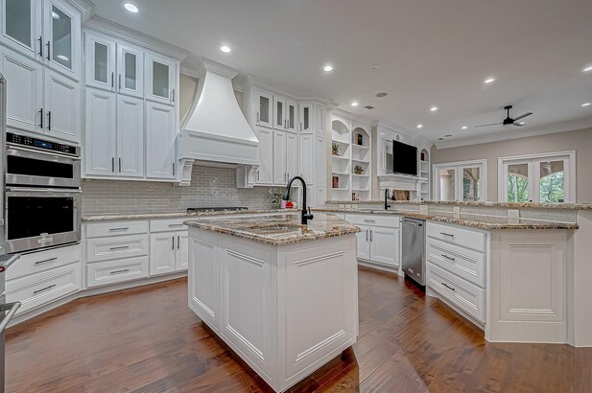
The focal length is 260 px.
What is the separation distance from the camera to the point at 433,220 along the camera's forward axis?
2875 mm

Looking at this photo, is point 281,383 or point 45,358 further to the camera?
point 45,358

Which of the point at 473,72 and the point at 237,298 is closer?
the point at 237,298

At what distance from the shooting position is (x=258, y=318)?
151cm

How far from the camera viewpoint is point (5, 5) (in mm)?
2052

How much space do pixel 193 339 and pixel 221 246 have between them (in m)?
0.81

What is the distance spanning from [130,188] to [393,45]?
13.1 ft

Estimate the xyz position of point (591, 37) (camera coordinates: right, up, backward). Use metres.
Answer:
(3.57, 1.92, -3.19)

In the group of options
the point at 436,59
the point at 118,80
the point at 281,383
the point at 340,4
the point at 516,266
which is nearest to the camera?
the point at 281,383

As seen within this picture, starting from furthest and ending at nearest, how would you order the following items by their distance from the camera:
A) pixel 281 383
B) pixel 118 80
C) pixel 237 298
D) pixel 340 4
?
pixel 118 80 > pixel 340 4 > pixel 237 298 > pixel 281 383

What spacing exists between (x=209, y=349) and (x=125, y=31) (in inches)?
142

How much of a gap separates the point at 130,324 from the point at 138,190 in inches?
77.6

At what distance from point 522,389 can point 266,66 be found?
4.31m

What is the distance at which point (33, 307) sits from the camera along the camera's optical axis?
2.28m

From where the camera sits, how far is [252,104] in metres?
4.48

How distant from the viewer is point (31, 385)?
4.91 ft

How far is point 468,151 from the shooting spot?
27.7 feet

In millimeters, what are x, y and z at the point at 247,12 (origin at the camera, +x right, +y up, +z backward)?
(-526, 1967, -2769)

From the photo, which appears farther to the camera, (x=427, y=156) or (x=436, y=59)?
(x=427, y=156)

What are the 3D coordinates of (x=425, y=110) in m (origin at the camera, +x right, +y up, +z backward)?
(2.93, 1.95, -5.93)

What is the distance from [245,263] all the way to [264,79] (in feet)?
12.1

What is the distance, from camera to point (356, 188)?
670 cm

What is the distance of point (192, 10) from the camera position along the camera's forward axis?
108 inches
